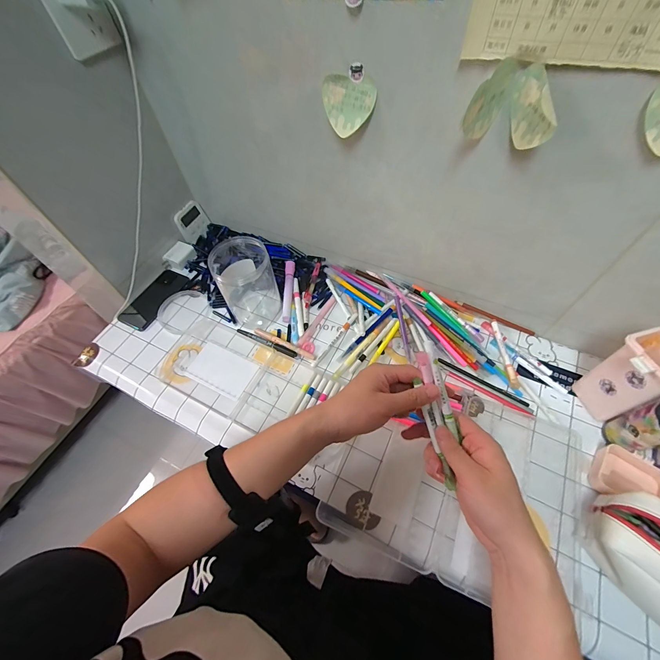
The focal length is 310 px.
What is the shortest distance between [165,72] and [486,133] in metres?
0.508

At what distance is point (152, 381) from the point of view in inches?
22.21

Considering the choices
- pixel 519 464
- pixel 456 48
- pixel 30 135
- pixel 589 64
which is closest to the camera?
pixel 589 64

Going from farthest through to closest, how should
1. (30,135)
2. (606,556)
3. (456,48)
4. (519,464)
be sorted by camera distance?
1. (30,135)
2. (519,464)
3. (606,556)
4. (456,48)

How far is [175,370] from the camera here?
0.574m

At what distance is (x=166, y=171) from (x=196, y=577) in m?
0.766

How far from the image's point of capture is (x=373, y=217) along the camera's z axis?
56.3 centimetres

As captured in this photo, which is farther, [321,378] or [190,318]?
[190,318]

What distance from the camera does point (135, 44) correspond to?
1.618 ft

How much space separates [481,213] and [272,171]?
391mm

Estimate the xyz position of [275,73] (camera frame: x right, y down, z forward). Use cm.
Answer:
(-7.7, -36.3, 44.2)

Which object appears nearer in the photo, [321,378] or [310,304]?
[321,378]

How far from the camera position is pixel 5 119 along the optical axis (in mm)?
466

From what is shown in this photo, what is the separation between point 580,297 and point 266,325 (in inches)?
21.00

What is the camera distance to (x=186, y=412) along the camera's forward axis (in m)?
0.536

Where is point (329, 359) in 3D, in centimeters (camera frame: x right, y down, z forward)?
(0.0, 5.4, 57.3)

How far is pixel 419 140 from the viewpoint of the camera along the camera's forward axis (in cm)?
40.8

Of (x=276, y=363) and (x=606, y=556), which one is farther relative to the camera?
(x=276, y=363)

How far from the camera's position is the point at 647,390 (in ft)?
1.323

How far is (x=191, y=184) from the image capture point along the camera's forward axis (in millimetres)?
686

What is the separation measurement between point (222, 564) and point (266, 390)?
299 mm

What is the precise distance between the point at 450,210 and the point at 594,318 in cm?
30.2

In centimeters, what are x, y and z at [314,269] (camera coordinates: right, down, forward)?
(-3.3, -12.8, 66.7)
